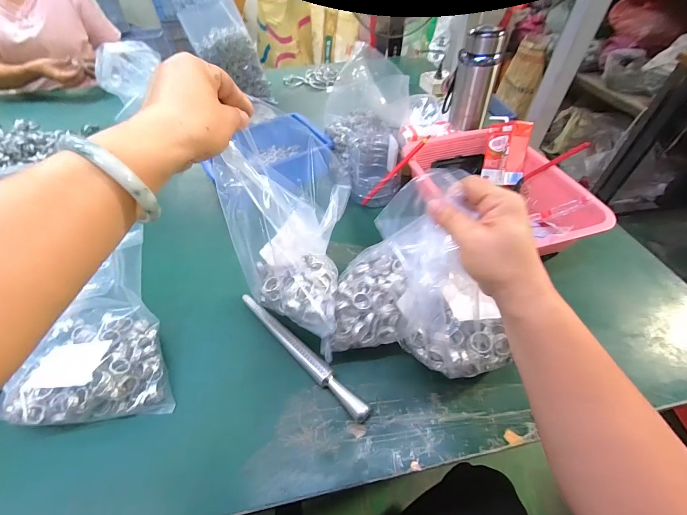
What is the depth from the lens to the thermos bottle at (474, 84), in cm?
61.8
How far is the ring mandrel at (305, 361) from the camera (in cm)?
40.7
